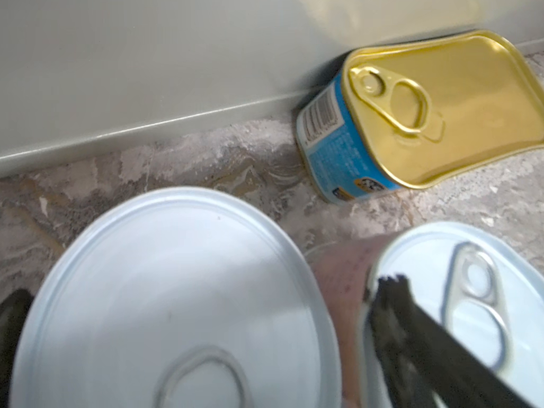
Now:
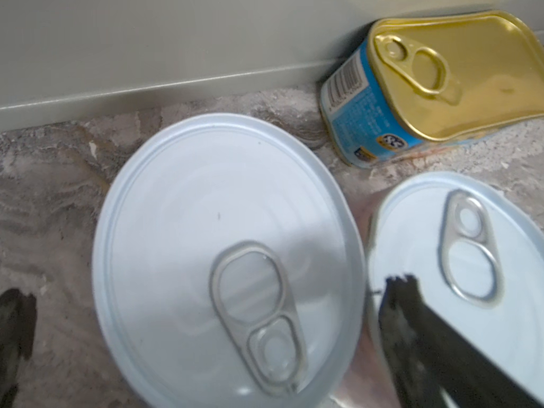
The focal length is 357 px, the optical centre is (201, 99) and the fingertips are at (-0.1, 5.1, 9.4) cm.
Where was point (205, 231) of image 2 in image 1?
[153, 335]
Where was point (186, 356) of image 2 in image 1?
out of view
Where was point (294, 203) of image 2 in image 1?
[260, 293]
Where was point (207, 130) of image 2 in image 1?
[161, 206]
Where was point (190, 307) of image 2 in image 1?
out of view
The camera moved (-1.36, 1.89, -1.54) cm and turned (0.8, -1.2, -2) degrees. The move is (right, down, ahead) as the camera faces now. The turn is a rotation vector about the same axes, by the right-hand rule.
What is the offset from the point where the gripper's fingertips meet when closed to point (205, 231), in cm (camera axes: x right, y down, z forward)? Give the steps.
Match in image 1: (153, 335)
Lens distortion: small
With the camera's turn undone = (153, 335) rotated by (-0.8, 1.2, 2) degrees = (152, 340)
Shift in y = 340 - 231 = 109 px
Pixels from centre = 340 - 99 = 241 px
Depth = (focal length × move down - pixels from centre × move ahead) / shift = (357 × 1.89 - 241 × (-1.54)) / 109 = (674.73 - (-371.14)) / 109 = 1045.87 / 109 = 9.6 cm
Right of the camera ≈ 0.1 cm
Down from the camera ≈ 3.3 cm
From the fingertips = (right, down, depth) - fingertips = (0.1, 3.3, 9.6) - (-0.1, 5.1, 9.4) = (0.2, -1.8, 0.2) cm
Between the fingers? maybe
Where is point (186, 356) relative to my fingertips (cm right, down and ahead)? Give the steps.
Match in image 1: out of view, so can't triangulate
Depth ≈ 8.6 cm
Right of the camera ≈ -0.3 cm
Down from the camera ≈ 5.8 cm
From the fingertips = (right, down, depth) - fingertips = (-0.3, 5.8, 8.6) - (-0.1, 5.1, 9.4) = (-0.2, 0.7, -0.8) cm
Between the fingers? yes
